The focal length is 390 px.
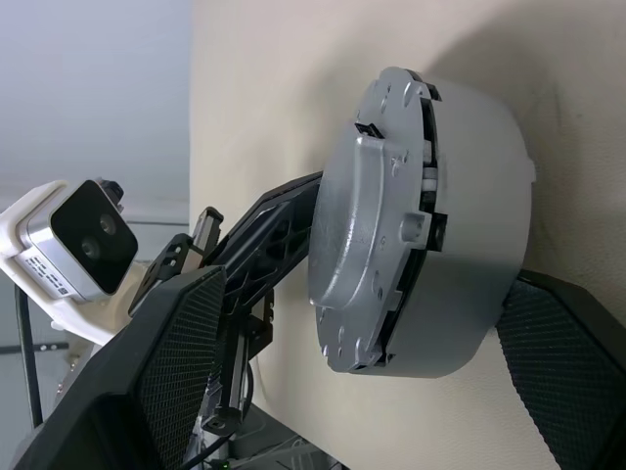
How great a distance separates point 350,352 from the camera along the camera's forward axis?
0.303 feet

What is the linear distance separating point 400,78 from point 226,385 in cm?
12.3

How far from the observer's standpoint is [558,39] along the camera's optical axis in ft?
0.345

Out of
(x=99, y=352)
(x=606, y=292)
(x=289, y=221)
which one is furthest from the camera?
(x=289, y=221)

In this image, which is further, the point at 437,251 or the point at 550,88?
the point at 550,88

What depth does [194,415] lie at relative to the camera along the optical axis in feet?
0.263

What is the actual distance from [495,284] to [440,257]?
16mm

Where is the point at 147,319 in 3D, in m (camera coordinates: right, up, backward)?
(-0.028, -0.015, -0.068)

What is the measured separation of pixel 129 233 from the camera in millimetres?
176

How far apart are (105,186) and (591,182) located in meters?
0.189

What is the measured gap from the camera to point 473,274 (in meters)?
0.078

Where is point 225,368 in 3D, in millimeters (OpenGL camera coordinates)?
(-33, -52, -155)

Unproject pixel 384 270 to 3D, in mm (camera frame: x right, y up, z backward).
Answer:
(16, -7, -80)

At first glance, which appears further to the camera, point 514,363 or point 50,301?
point 50,301

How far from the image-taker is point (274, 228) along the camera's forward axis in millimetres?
140

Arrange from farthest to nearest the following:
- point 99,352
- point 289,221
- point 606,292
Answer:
point 289,221 → point 606,292 → point 99,352

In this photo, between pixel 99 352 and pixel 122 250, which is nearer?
pixel 99 352

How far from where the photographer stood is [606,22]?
0.312ft

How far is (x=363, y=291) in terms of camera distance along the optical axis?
3.42 inches

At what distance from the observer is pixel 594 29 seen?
0.098m

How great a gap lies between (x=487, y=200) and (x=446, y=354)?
3.6 centimetres

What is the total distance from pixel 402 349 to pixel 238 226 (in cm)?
8.9

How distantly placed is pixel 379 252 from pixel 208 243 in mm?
110
